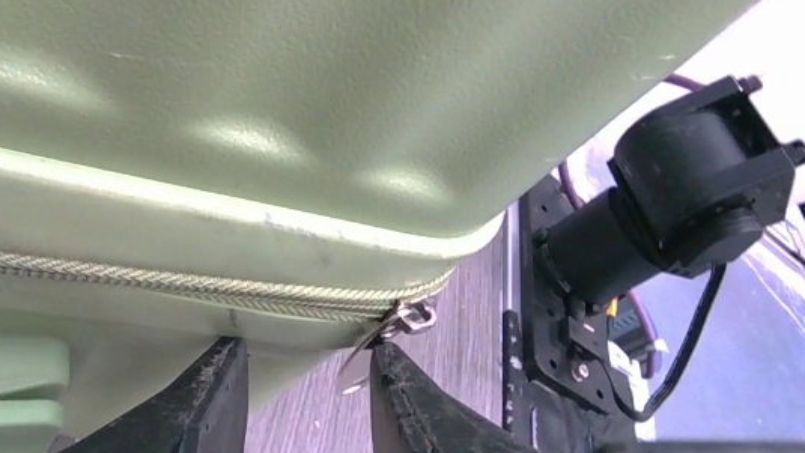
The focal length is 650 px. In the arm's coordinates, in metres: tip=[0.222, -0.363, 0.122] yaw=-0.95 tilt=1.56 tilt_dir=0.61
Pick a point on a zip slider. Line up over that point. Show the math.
Zip slider: pixel (413, 316)
Going straight down, the gripper lands at: (306, 349)
Gap right in the image ~ 0.014 m
Gap up in the image ~ 0.001 m
Image right, in the arm's axes = (cos(yaw), sin(yaw)) = (cos(-0.95), sin(-0.95)) = (0.582, -0.813)
Image up, in the arm's axes = (-sin(yaw), cos(yaw)) = (0.813, 0.582)
Move = gap right * image right + gap up * image up = 0.014 * (0.582, -0.813) + 0.001 * (0.813, 0.582) = (0.009, -0.011) m
Goal = tip + move = (0.222, -0.363) + (0.009, -0.011) = (0.231, -0.374) m
Length of the move = sqrt(0.009**2 + (-0.011)**2) = 0.014 m
Lined up already (within 0.02 m)? 0.014 < 0.02, so yes
